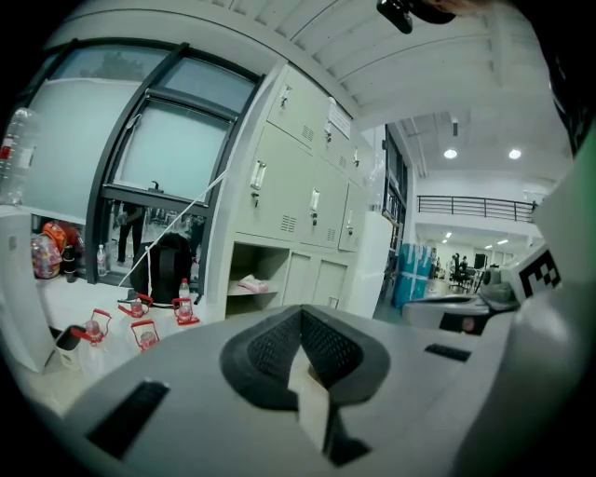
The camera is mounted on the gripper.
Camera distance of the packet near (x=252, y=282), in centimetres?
58.4cm
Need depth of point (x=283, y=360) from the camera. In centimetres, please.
8.1cm
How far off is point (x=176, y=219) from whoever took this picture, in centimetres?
61.7cm
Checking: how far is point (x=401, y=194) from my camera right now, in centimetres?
424.9cm
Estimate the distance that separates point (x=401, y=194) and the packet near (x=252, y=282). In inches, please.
221.3in
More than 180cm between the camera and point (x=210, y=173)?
no
